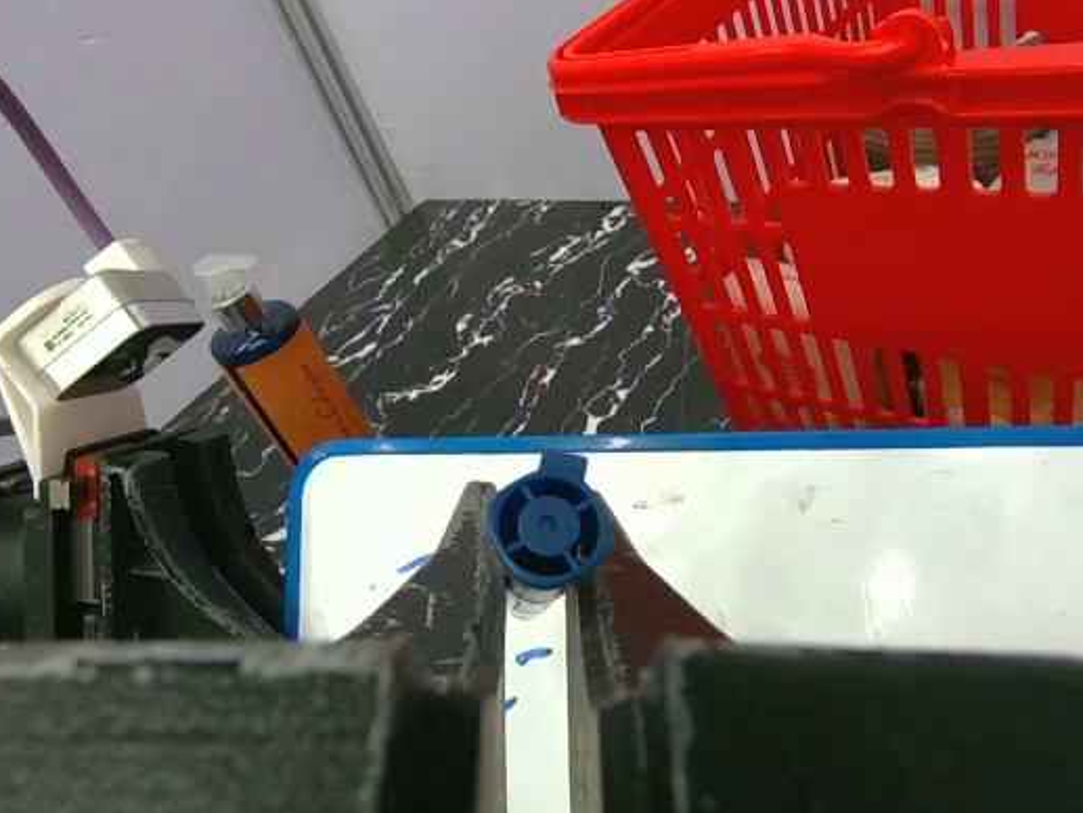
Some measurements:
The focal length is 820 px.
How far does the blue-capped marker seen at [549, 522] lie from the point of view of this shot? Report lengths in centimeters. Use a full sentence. The estimated depth of the blue-capped marker seen at [549, 522] from the camera is 9.6 cm.
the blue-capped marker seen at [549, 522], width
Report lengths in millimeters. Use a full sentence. A gripper closing on the blue-capped marker seen at [549, 522] needs an opening of about 14 mm.
